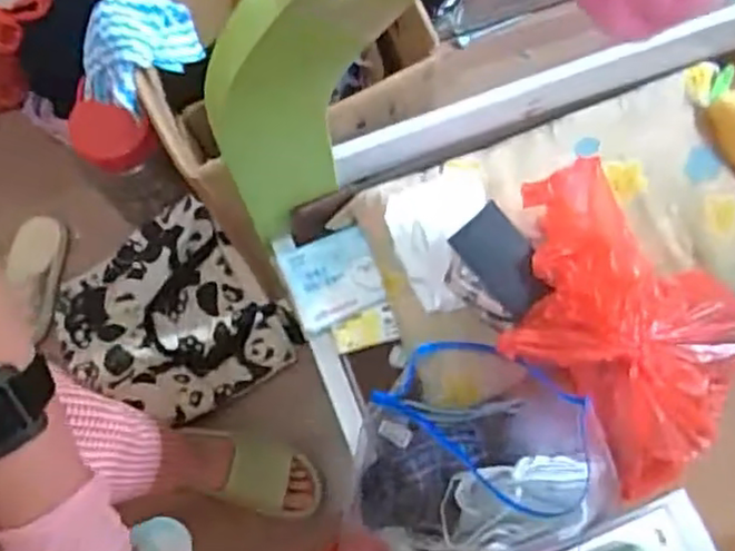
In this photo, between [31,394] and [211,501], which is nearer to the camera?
[31,394]

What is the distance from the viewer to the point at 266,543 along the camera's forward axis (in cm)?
115.4

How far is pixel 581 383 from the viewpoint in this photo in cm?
72.9

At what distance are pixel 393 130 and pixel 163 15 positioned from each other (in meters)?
0.33

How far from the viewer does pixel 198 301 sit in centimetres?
127.3

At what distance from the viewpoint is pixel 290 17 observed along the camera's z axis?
0.56m

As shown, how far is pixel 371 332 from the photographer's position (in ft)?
2.74

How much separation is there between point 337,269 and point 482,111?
23.5 cm

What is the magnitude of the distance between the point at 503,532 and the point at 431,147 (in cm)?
40.9

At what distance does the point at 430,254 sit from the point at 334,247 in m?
0.12

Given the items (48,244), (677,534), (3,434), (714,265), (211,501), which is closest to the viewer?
(3,434)

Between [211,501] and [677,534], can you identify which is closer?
[677,534]

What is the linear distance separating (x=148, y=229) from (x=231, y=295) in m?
0.17

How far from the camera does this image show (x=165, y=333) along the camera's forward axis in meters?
1.24

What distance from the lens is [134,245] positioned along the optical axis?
4.185ft

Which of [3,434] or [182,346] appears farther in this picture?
[182,346]

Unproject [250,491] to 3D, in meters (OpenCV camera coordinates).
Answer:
(-0.185, 0.342, 1.183)

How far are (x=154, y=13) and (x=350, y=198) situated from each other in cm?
32.2

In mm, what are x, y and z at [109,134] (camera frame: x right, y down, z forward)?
(-376, -206, 1131)

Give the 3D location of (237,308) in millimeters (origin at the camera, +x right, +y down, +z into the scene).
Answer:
(-218, 57, 1276)

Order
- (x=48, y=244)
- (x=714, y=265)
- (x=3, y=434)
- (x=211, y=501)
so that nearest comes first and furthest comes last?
1. (x=3, y=434)
2. (x=714, y=265)
3. (x=211, y=501)
4. (x=48, y=244)

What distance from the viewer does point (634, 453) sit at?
0.74 meters

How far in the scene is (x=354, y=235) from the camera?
87.2 cm
